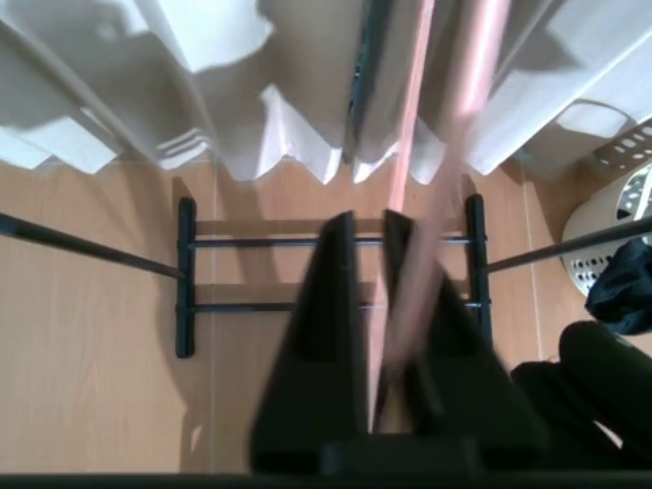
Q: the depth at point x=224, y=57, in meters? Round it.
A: around 0.63 m
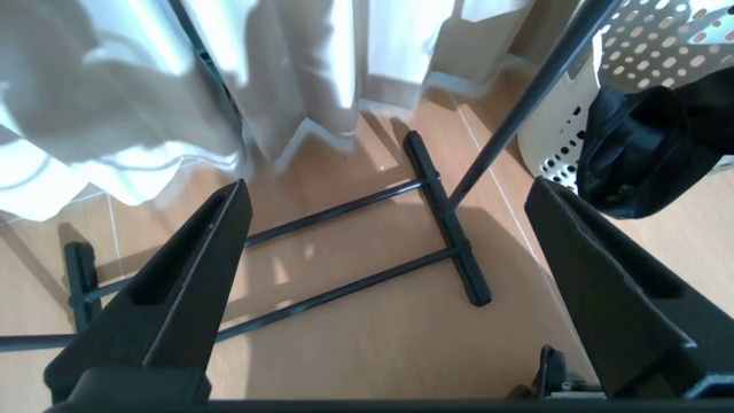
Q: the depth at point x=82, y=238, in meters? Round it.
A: around 0.80 m
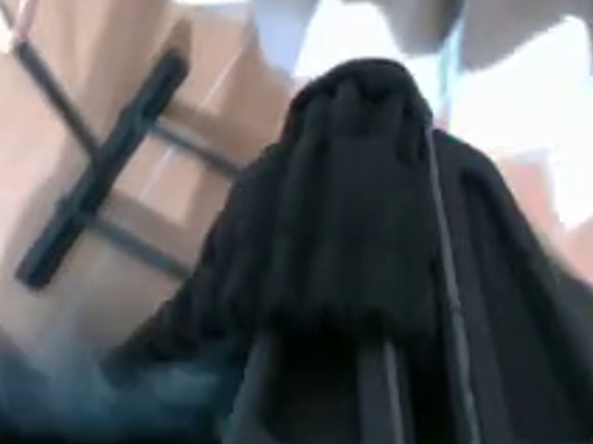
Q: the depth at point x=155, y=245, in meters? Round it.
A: around 1.29 m
